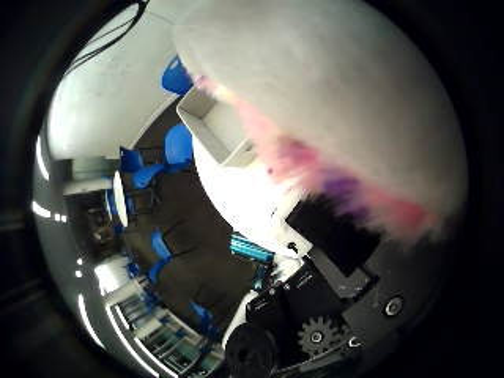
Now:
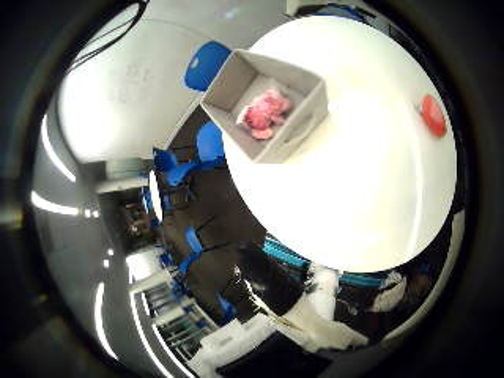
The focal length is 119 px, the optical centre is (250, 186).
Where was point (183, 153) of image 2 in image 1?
[148, 154]
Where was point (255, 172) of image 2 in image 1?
[222, 176]
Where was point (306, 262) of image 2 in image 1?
[270, 255]
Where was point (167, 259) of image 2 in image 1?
[135, 268]
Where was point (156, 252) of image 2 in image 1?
[123, 262]
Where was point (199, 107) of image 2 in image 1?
[169, 110]
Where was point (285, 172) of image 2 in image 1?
[248, 175]
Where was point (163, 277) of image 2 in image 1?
[133, 289]
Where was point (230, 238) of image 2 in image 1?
[198, 243]
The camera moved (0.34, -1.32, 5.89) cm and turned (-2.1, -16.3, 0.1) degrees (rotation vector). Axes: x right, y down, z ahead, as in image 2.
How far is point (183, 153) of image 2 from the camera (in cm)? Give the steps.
Match in image 1: (148, 154)
Lens distortion: too large to triangulate
Estimated depth ~ 250.1 cm
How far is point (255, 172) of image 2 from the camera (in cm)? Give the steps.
Match in image 1: (222, 176)
Lens distortion: small
With the camera's turn undone = (222, 176) rotated by (2.1, 16.3, -0.1) degrees = (256, 172)
Disparity in x = 256 - 255 = 1 px, too small to triangulate
Estimated depth ~ 44.4 cm
